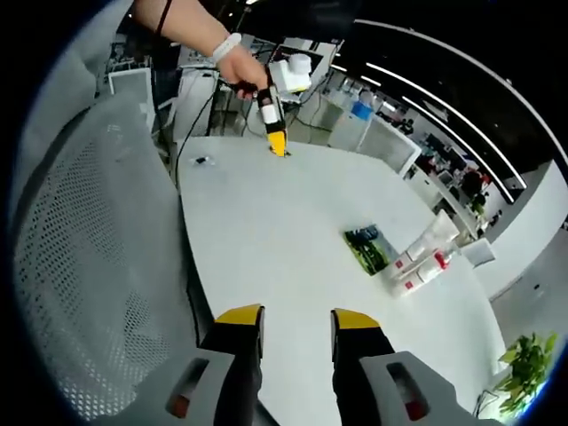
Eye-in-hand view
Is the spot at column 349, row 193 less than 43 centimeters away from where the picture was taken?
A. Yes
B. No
B.
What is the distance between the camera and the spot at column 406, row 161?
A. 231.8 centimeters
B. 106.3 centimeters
B.
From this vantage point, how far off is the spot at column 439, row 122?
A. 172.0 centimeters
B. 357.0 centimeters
B.
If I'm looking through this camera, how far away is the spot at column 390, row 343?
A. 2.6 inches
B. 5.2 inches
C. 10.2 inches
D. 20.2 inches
C.
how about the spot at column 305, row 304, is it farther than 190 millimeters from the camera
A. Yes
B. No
A.
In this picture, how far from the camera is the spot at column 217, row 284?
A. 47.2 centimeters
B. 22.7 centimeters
B.
